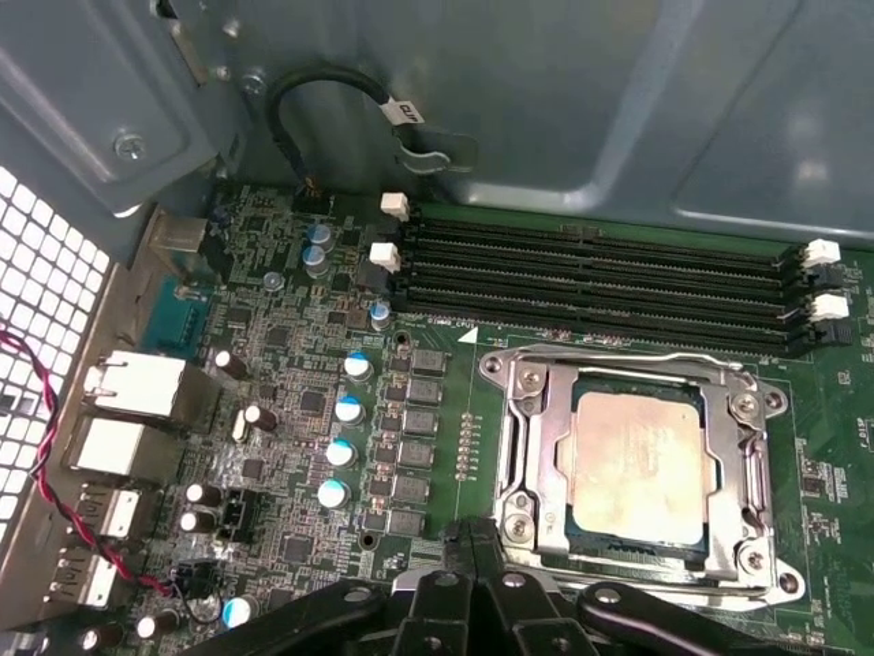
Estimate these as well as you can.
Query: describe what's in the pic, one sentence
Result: A wrist or gripper camera looks into an open computer case at a green motherboard with a CPU in its socket, black memory slots, rear ports and some cables, with black gripper parts at the bottom edge.
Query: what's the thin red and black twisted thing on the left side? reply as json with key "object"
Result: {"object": "twisted wire pair"}
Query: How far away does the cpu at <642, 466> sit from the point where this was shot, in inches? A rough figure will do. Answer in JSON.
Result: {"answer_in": 6}
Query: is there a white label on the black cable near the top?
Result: Yes, the black cable has a white label on it.
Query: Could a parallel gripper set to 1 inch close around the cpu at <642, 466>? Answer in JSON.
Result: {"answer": false}
